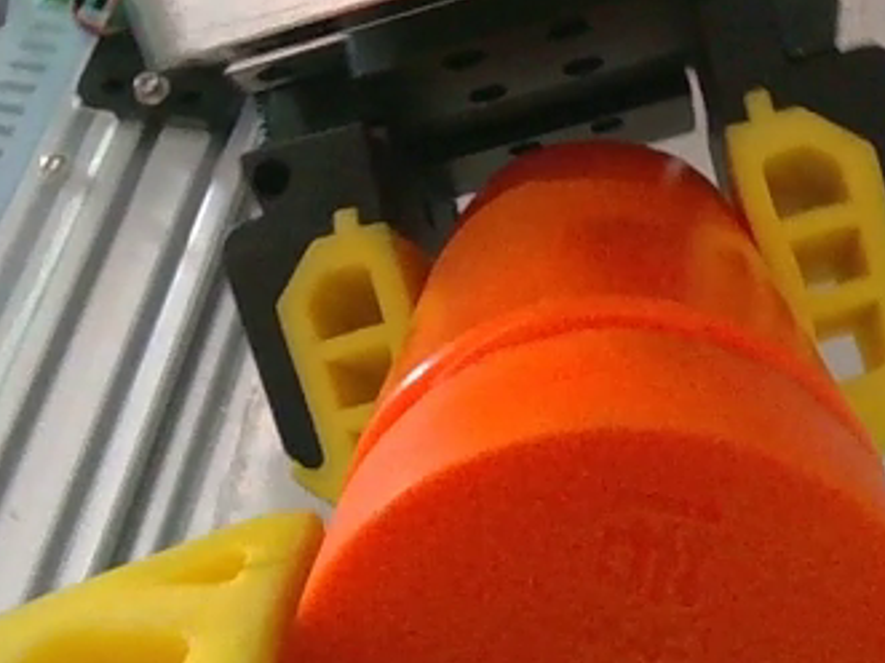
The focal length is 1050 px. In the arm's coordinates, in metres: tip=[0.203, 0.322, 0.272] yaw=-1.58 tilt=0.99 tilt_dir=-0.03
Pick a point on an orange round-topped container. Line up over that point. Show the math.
Orange round-topped container: pixel (624, 578)
Spot straight below the gripper: (555, 576)
Gap right in the picture ≈ 0.004 m
Gap up in the picture ≈ -0.005 m
Picture right, in the arm's axes = (cos(yaw), sin(yaw)) = (cos(-1.58), sin(-1.58)) = (-0.009, -1.000)
Picture up, in the arm's axes = (-sin(yaw), cos(yaw)) = (1.000, -0.009)
Move = gap right * picture right + gap up * picture up = 0.004 * (-0.009, -1.000) + (-0.005) * (1.000, -0.009) = (-0.005, -0.004) m
Goal = tip + move = (0.203, 0.322) + (-0.005, -0.004) = (0.198, 0.318) m
Distance to move = sqrt((-0.005)^2 + (-0.004)^2) = 0.006 m
Lined up before moving (within 0.02 m)? 0.006 < 0.02, so yes
